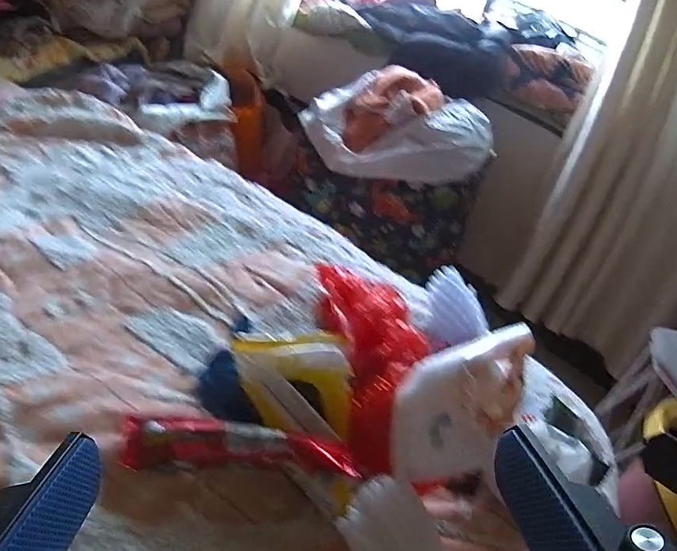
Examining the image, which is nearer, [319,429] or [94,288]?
[319,429]

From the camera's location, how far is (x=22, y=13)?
3.646 feet

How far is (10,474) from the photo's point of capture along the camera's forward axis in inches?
6.56

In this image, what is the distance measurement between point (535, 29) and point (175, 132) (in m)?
1.25

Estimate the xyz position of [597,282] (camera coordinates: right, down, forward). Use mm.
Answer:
(784, 10, 1319)

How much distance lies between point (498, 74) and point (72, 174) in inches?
52.59

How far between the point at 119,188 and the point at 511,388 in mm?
388

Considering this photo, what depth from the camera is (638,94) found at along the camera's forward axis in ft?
3.57

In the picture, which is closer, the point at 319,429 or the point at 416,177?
the point at 319,429

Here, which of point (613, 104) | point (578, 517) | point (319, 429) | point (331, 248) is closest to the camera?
point (578, 517)

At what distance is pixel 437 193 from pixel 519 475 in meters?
1.13

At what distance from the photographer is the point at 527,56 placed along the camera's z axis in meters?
1.37

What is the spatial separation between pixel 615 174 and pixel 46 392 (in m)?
1.40

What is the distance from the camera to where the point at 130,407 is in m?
0.22

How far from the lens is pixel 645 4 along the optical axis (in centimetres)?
97.8

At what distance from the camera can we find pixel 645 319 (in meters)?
1.27

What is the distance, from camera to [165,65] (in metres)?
1.45

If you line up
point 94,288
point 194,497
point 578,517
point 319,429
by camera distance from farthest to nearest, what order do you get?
point 94,288 → point 319,429 → point 194,497 → point 578,517

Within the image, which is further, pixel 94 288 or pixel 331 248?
pixel 331 248

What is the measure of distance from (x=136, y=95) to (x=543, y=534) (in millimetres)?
1349

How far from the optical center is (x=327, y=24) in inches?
62.86

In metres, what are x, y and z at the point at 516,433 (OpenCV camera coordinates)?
(0.043, 0.036, 0.104)

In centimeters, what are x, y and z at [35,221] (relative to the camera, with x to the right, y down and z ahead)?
(-25.2, -4.9, 34.8)
